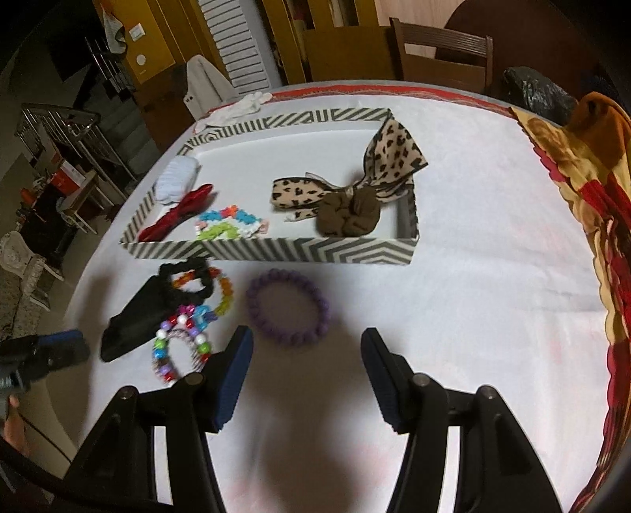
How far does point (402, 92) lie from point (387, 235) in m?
0.390

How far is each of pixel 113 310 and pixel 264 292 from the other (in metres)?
0.218

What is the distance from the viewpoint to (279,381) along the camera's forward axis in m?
0.164

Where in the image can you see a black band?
[134, 324]

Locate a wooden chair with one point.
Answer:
[442,51]

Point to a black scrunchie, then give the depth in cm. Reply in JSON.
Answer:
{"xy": [189, 282], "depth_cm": 22.7}

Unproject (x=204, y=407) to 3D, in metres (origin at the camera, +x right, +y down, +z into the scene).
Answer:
(-0.033, 0.046, 0.066)

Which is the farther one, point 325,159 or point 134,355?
point 325,159

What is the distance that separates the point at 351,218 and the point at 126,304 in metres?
0.274

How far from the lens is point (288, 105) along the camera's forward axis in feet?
1.334

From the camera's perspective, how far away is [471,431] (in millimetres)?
51

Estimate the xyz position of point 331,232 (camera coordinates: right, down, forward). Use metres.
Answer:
(0.021, -0.030, 0.191)

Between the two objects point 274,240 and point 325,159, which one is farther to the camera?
point 325,159

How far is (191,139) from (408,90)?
1.458 feet

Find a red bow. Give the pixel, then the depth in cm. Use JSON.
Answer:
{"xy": [178, 217], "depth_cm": 26.1}

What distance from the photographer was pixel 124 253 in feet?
0.936

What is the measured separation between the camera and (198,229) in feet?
0.825

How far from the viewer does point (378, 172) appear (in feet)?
0.587

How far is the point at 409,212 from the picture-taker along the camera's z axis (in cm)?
18.2

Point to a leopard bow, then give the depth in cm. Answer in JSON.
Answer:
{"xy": [391, 158], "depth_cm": 17.2}

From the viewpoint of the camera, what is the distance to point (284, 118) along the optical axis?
11.85 inches

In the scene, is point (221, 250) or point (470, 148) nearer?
point (221, 250)

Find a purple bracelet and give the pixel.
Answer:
(288,308)
